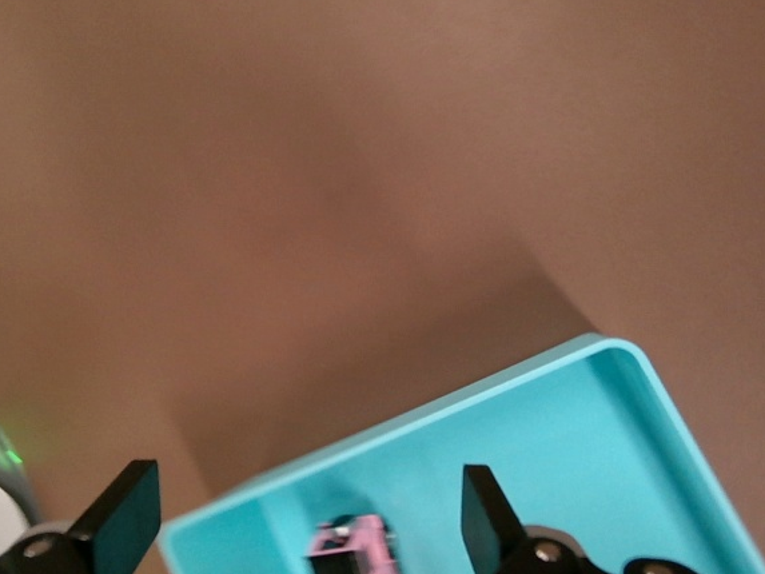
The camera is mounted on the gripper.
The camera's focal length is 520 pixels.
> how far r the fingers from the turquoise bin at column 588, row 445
249 mm
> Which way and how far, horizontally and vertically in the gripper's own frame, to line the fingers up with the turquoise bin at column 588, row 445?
right 171 mm and down 66 mm
